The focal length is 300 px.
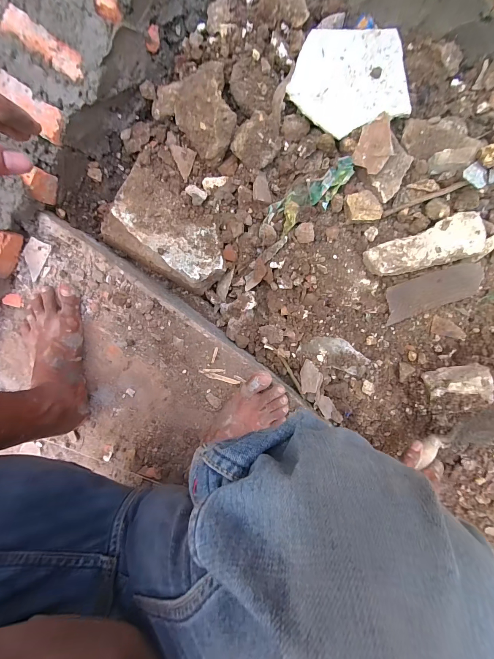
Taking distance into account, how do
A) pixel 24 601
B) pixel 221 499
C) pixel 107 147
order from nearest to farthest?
pixel 221 499, pixel 24 601, pixel 107 147

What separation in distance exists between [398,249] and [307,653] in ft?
1.504

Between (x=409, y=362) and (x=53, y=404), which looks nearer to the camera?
(x=53, y=404)

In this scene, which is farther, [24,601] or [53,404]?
[53,404]

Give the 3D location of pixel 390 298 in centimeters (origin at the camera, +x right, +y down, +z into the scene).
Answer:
(22.7, -4.8, 47.0)

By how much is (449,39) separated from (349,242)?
310 mm

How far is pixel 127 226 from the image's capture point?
465 millimetres

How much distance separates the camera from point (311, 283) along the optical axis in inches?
19.64

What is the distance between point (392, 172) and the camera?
1.501 ft

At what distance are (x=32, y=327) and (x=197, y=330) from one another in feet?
0.876

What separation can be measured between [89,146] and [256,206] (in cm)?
27.0

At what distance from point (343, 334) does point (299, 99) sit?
366mm

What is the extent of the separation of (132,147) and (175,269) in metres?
0.202

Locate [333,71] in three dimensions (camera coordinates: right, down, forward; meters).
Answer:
(0.127, -0.378, 0.435)

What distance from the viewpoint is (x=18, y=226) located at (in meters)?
0.441

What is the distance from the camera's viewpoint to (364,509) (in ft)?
0.400

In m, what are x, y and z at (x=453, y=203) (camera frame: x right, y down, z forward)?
(0.321, -0.196, 0.463)

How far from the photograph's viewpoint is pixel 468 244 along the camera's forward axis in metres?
0.443

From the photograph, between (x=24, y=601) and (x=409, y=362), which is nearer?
(x=24, y=601)

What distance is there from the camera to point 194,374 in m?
0.504

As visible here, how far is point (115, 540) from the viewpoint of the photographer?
0.311 metres

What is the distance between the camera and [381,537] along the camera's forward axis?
0.113m

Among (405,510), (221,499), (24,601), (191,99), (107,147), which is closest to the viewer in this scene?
(405,510)
